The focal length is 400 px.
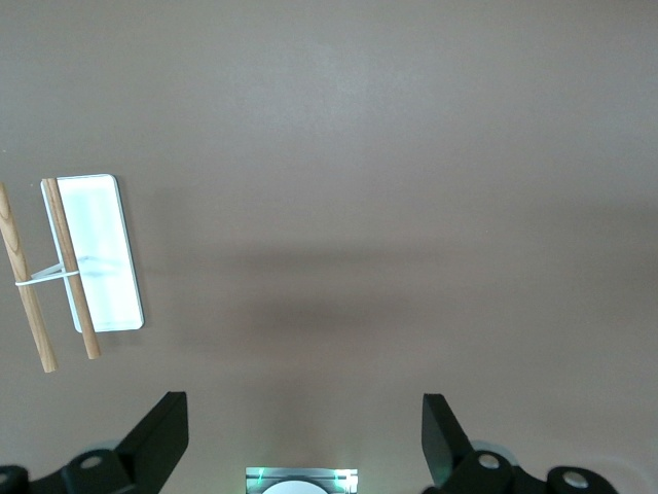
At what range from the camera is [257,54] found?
20.95 inches

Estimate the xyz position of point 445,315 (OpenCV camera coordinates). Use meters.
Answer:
(0.177, 0.100, 0.623)

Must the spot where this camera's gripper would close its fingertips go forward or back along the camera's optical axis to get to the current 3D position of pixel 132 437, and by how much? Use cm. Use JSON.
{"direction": "back", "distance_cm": 4.7}

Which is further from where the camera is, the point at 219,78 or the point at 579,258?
the point at 579,258

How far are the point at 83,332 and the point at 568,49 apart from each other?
751mm

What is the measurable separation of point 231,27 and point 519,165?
1.442ft

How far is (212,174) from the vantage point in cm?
57.1

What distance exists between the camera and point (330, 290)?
2.012 ft

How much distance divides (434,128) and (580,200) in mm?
242

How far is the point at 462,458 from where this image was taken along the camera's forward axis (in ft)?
0.364

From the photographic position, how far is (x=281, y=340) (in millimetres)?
634

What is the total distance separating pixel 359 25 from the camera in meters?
0.524

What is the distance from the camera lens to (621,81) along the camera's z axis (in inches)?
21.24

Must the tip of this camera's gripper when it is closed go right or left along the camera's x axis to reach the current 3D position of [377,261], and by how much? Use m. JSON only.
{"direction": "right", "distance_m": 0.079}

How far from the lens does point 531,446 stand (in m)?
0.681

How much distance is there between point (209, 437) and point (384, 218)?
0.474 meters

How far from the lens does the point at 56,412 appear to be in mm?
666

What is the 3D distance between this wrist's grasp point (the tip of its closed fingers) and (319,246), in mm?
438

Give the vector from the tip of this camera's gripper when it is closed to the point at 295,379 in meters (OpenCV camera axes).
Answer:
(-0.050, 0.146, 0.486)

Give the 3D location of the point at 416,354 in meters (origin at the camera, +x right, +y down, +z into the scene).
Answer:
(0.136, 0.165, 0.639)

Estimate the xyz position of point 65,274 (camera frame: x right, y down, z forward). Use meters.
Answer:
(-0.339, 0.029, 0.502)

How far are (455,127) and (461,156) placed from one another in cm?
4.2

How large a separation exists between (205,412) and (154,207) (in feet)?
1.141

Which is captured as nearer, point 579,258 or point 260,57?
point 260,57

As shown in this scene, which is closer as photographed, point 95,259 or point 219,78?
point 219,78
